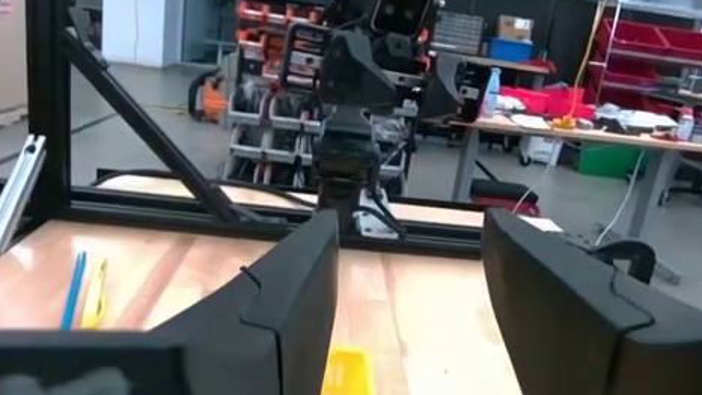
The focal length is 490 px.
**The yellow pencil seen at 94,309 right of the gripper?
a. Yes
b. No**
b

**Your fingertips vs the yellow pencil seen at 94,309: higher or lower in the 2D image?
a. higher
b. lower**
a

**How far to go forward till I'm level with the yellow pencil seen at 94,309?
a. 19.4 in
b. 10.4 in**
b

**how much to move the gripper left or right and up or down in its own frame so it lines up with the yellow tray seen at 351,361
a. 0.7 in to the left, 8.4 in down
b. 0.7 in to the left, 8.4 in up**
a

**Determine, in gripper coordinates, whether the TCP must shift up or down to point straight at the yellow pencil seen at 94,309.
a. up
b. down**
b

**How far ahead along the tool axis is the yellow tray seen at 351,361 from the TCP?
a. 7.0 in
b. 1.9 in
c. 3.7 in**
a

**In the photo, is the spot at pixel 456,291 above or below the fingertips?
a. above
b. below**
b

